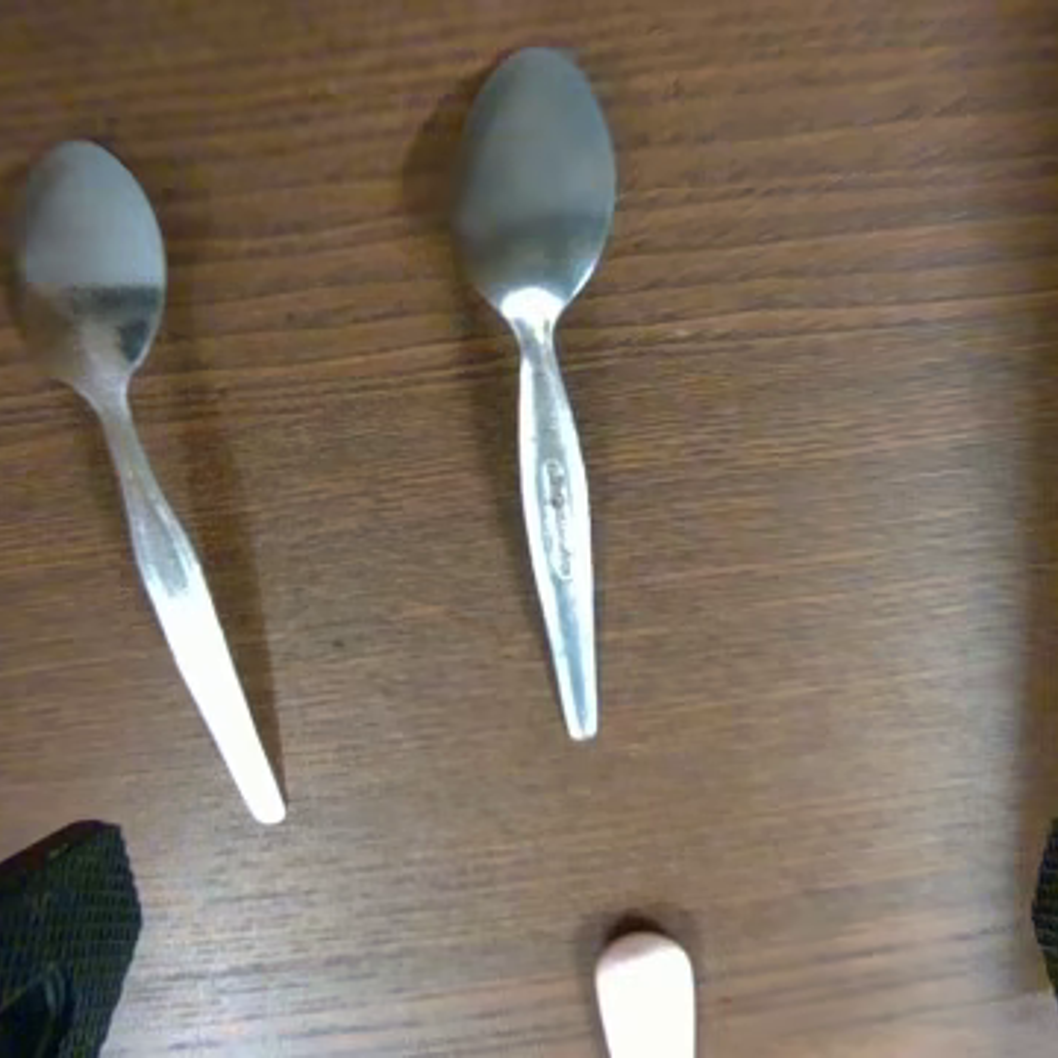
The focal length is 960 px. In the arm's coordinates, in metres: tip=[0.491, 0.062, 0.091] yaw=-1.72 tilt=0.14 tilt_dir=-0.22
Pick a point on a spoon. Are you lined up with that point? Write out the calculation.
Spoon: at (92, 260)
Where the gripper would land: (586, 554)
Error right in the image ≈ -0.084 m
Error up in the image ≈ 0.055 m
Image right, in the arm's axes = (cos(yaw), sin(yaw)) = (cos(-1.72), sin(-1.72)) = (-0.149, -0.989)
Image up, in the arm's axes = (-sin(yaw), cos(yaw)) = (0.989, -0.149)
Move = error right * image right + error up * image up = -0.084 * (-0.149, -0.989) + 0.055 * (0.989, -0.149) = (0.067, 0.075) m
Target = tip + move = (0.491, 0.062) + (0.067, 0.075) = (0.558, 0.137) m
Distance to move = sqrt(0.067^2 + 0.075^2) = 0.101 m
Lined up (within 0.02 m)? 0.101 >= 0.02, so no
